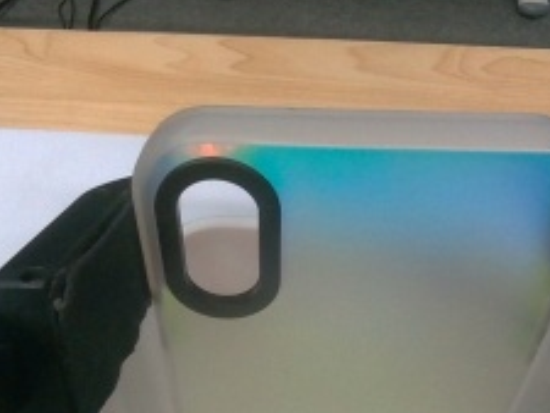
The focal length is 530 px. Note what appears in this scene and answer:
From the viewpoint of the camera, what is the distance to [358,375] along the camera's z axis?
0.311 feet

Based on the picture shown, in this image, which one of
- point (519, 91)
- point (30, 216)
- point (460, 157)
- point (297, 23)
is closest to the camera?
point (460, 157)

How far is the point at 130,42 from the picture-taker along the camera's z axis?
32.9 cm

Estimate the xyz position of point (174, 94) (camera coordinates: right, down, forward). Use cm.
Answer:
(-5.7, -6.5, 30.5)

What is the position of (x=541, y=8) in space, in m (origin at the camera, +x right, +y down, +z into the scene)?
(0.640, -0.476, 1.217)

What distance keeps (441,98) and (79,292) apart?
0.262 meters

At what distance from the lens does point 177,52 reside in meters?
0.324

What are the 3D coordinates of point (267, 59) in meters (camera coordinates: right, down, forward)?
(-0.004, -0.089, 0.317)

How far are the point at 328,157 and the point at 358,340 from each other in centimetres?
3.5

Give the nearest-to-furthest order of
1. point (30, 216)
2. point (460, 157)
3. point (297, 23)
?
point (460, 157)
point (30, 216)
point (297, 23)

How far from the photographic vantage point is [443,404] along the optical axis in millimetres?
98

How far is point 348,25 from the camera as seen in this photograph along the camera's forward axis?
125.0 centimetres

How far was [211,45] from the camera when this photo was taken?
326 mm

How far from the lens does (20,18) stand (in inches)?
51.47

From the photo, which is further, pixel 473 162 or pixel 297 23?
pixel 297 23

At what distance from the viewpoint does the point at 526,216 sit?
7.5cm

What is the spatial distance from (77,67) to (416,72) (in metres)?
0.202

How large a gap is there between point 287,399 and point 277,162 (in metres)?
0.049

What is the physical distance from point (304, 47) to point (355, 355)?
0.855 feet

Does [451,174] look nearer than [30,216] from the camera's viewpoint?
Yes

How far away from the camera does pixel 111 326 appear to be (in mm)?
80

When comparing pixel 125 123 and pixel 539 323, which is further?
pixel 125 123

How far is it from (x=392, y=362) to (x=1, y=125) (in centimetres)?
27.6
